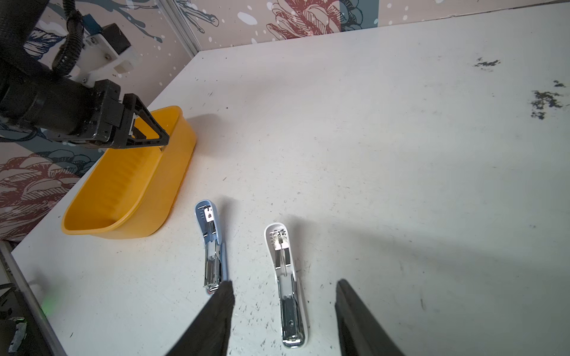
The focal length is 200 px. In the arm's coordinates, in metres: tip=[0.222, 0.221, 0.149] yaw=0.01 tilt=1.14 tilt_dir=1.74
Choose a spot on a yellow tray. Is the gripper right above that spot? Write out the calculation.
Yellow tray: at (121, 204)
Going straight down, the gripper lands at: (328, 312)
Error right in the image ≈ -0.376 m
Error up in the image ≈ 0.179 m
Image right, in the arm's axes = (cos(yaw), sin(yaw)) = (cos(0.01), sin(0.01)) = (1.000, 0.010)
Image up, in the arm's axes = (-sin(yaw), cos(yaw)) = (-0.010, 1.000)
Move = error right · image right + error up · image up = -0.376 · (1.000, 0.010) + 0.179 · (-0.010, 1.000) = (-0.378, 0.175) m
New position = tip + move = (0.222, 0.221) + (-0.378, 0.175) = (-0.156, 0.396) m
Distance to move = √((-0.378)² + 0.175²) = 0.417 m
Lined up (within 0.02 m)? 0.417 ≥ 0.02, so no
